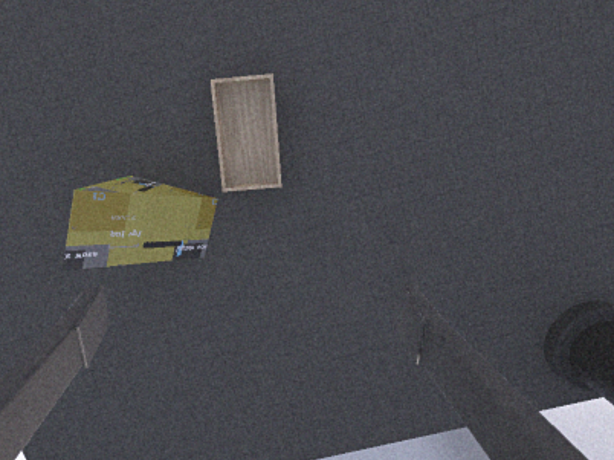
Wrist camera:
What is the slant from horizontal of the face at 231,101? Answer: 0 degrees.
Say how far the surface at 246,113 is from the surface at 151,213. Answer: 123 mm.
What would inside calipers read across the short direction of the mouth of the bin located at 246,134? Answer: 46 mm.
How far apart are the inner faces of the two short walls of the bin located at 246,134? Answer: 88 mm.
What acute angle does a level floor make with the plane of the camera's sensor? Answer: 12 degrees.
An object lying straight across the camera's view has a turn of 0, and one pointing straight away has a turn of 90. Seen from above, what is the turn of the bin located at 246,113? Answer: 86 degrees.
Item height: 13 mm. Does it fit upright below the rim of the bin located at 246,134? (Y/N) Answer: Y.
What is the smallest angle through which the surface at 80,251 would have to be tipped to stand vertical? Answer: 35 degrees.
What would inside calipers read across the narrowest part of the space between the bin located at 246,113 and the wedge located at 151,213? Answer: 12 mm.
